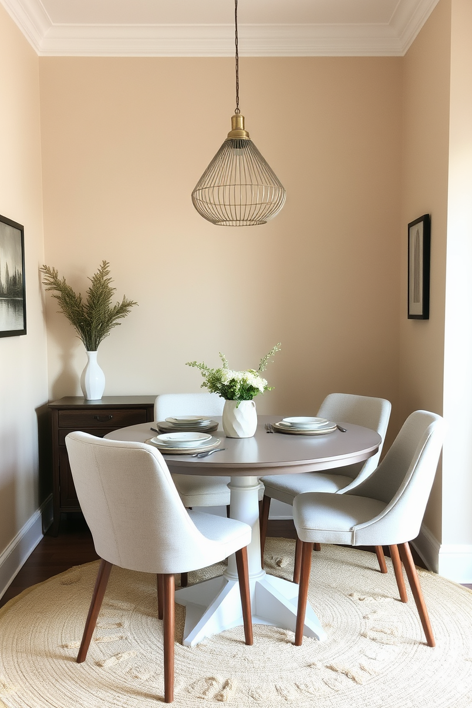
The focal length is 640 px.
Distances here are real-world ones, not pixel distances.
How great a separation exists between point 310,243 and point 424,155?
2.91ft

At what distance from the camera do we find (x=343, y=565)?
323 cm

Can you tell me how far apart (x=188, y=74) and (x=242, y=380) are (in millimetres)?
2319

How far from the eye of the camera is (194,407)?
3.43 meters

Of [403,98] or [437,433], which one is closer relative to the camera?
[437,433]

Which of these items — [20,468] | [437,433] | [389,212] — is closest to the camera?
[437,433]

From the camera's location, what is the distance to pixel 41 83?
4.01 m

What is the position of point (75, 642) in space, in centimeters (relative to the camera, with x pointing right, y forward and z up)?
(-62, 247, -112)

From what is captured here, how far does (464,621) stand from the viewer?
2.62 meters

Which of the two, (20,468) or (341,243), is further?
(341,243)

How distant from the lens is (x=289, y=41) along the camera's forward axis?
3.96 meters

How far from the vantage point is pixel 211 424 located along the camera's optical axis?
284 cm

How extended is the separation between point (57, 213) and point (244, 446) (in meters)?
2.31

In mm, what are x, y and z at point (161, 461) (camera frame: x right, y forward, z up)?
(-232, 1994, -335)

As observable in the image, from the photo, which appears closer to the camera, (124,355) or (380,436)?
(380,436)

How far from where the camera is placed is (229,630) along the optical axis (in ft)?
8.45

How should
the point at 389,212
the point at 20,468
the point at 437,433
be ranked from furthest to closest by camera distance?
the point at 389,212, the point at 20,468, the point at 437,433

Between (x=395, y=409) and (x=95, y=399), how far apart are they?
187cm

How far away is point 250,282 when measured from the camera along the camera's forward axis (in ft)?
13.4

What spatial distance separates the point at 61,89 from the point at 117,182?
0.65 m

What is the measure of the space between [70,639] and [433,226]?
100 inches

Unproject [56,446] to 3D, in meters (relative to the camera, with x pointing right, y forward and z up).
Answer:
(-1.03, 3.72, -0.54)

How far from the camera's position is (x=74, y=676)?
224cm
